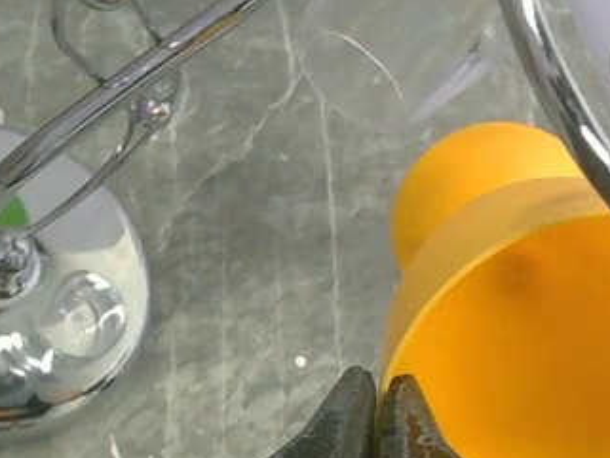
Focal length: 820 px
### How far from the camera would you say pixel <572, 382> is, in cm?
19 centimetres

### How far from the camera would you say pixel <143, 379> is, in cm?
40 centimetres

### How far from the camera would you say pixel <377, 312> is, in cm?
51 centimetres

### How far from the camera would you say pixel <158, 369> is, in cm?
41 centimetres

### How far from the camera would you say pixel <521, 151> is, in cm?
28 centimetres

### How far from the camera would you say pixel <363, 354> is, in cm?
49 centimetres

